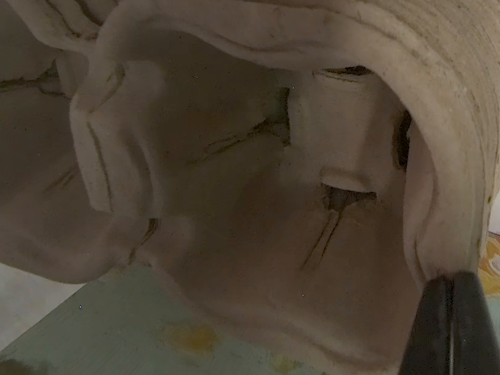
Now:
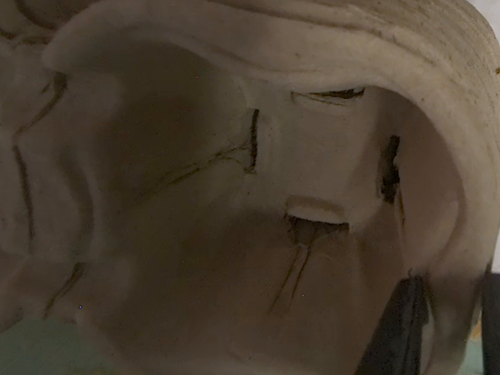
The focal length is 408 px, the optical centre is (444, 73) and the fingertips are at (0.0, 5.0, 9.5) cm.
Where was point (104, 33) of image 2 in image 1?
[131, 26]
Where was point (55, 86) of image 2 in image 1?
[116, 75]
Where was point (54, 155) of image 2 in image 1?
[115, 129]
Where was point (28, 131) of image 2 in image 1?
[96, 111]
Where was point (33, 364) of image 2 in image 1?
[135, 317]
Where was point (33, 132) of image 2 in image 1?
[99, 112]
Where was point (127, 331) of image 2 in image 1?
[189, 276]
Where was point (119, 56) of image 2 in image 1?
[150, 44]
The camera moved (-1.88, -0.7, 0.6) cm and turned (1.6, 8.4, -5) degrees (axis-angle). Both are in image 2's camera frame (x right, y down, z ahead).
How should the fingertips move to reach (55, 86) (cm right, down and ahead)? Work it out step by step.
Match in image 1: (116, 75)
Lens distortion: small
Corrected for the turn = (116, 75) rotated by (-1.6, -8.4, 5) degrees = (5, 52)
Disparity in x = 5 - 55 = -50 px
Pixels from centre = 5 - 444 = -439 px
Depth = (focal length · move right - pixels from centre · move ahead) / disparity = (408 · (-1.88) - (-439) · 0.6) / (-50) = (-767.04 - (-263.4)) / (-50) = -503.64 / (-50) = 10.1 cm
Right of the camera = (x - centre x) · depth / focal length = (55 - 444) · 10.1 / 408 = -9.6 cm
Down from the camera = (y - centre y) · depth / focal length = (86 - 73) · 10.1 / 408 = 0.3 cm
From the fingertips = (right, down, depth) - fingertips = (-9.6, 0.3, 10.1) - (0.0, 5.0, 9.5) = (-9.6, -4.7, 0.6) cm
Between the fingers? no
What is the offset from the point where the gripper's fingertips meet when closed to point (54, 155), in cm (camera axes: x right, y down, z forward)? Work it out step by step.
Match in image 1: (115, 129)
Lens distortion: small
Corrected for the turn = (115, 129) rotated by (-1.6, -8.4, 5) degrees = (-4, 114)
Disparity in x = -4 - 54 = -58 px
Pixels from centre = -4 - 444 = -448 px
Depth = (focal length · move right - pixels from centre · move ahead) / disparity = (408 · (-1.88) - (-448) · 0.6) / (-58) = (-767.04 - (-268.8)) / (-58) = -498.24 / (-58) = 8.6 cm
Right of the camera ≈ -8.3 cm
Down from the camera ≈ 1.6 cm
From the fingertips = (right, down, depth) - fingertips = (-8.3, 1.6, 8.6) - (0.0, 5.0, 9.5) = (-8.3, -3.4, -0.9) cm
Between the fingers? no
